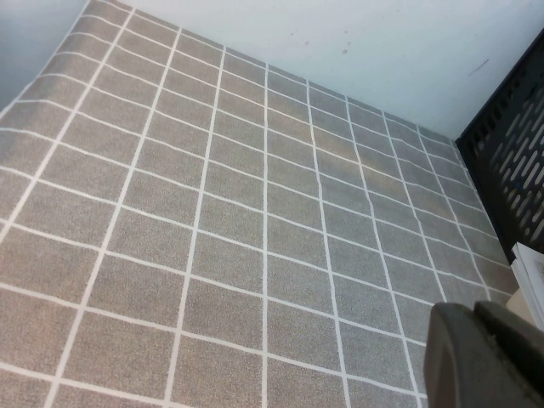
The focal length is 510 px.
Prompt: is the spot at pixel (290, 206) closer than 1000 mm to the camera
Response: Yes.

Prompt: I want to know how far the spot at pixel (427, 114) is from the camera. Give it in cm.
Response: Its depth is about 62.8 cm.

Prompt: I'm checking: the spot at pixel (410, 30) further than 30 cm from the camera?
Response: Yes.

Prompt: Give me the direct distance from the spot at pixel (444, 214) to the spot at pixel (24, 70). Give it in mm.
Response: I get 466 mm.

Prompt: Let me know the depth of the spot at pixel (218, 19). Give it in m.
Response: Approximately 0.533 m.

